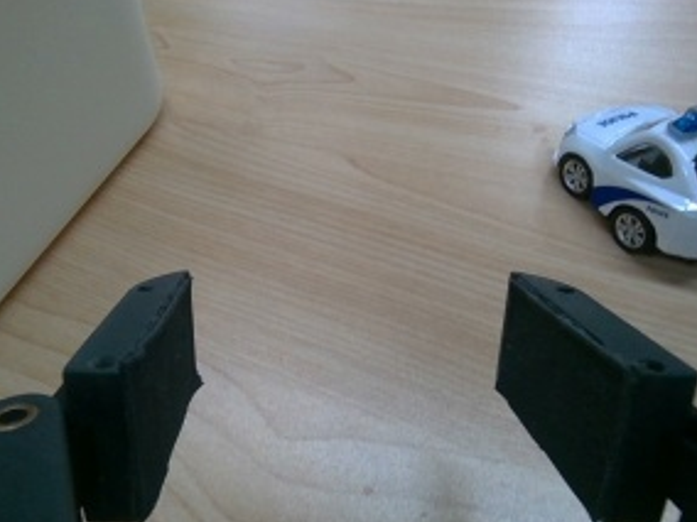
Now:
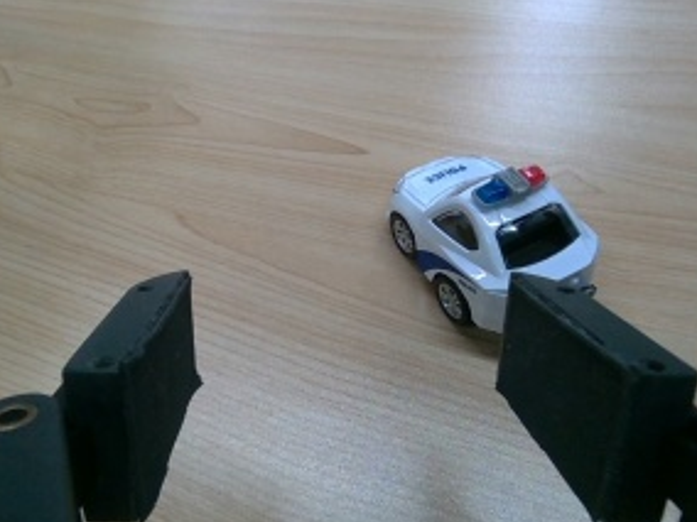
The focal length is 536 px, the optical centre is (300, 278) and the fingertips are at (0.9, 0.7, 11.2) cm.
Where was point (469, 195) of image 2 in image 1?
[663, 128]
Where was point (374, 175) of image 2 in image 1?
[530, 127]
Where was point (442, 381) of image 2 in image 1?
[624, 301]
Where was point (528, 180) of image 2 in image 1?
out of view
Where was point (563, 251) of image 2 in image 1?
out of view
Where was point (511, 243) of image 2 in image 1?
out of view
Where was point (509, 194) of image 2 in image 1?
out of view
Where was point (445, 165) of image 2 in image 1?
[614, 112]
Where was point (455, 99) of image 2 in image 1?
[597, 61]
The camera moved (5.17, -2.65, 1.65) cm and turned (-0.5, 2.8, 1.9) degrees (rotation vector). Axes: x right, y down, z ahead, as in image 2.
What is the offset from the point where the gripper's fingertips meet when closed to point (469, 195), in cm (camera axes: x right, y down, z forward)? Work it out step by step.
Match in image 1: (663, 128)
Lens distortion: small
Without the rotation = (663, 128) rotated by (0.5, -2.8, -1.9) degrees = (622, 116)
Parallax in x = 622 - 469 = 153 px
Pixels from centre = 622 - 300 = 322 px
Depth = (focal length * move right - pixels from centre * move ahead) / parallax = (536 * 5.17 - 322 * 1.65) / 153 = (2771.12 - 531.3) / 153 = 2239.82 / 153 = 14.6 cm
Right of the camera = (x - centre x) * depth / focal length = (469 - 300) * 14.6 / 536 = 4.6 cm
Down from the camera = (y - centre y) * depth / focal length = (195 - 278) * 14.6 / 536 = -2.3 cm
Offset = (right, down, depth) - fingertips = (4.6, -2.3, 14.6) - (0.9, 0.7, 11.2) = (3.7, -3.0, 3.4) cm
Between the fingers? no
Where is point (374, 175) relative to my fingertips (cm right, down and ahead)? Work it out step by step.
Match in image 1: (530, 127)
Lens distortion: small
Without the rotation = (530, 127) rotated by (0.5, -2.8, -1.9) degrees = (495, 118)
Parallax in x = 495 - 374 = 121 px
Pixels from centre = 495 - 300 = 195 px
Depth = (focal length * move right - pixels from centre * move ahead) / parallax = (536 * 5.17 - 195 * 1.65) / 121 = (2771.12 - 321.75) / 121 = 2449.37 / 121 = 20.2 cm
Right of the camera = (x - centre x) * depth / focal length = (374 - 300) * 20.2 / 536 = 2.8 cm
Down from the camera = (y - centre y) * depth / focal length = (175 - 278) * 20.2 / 536 = -3.9 cm
Offset = (right, down, depth) - fingertips = (2.8, -3.9, 20.2) - (0.9, 0.7, 11.2) = (1.9, -4.6, 9.0) cm
Between the fingers? no
